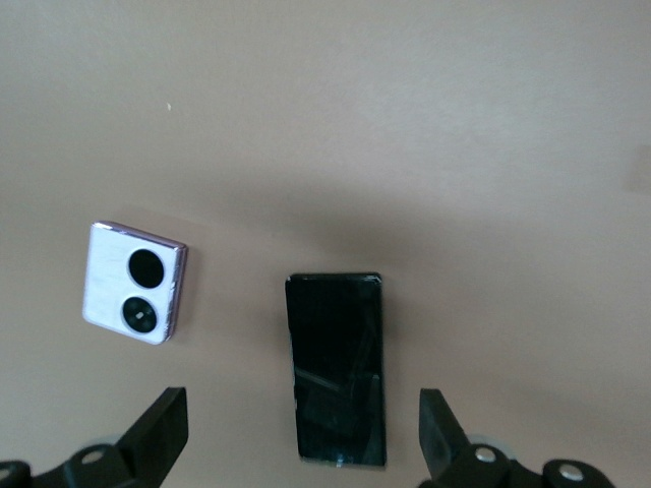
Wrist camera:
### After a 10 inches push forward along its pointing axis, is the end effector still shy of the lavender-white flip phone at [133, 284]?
no

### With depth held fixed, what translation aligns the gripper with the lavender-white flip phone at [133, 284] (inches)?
5.6 left, then 0.8 up

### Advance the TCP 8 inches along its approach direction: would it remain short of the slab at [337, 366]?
no

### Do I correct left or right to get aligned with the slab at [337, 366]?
right

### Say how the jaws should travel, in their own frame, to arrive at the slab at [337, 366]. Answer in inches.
0.6 right, then 1.5 down, then 5.1 forward

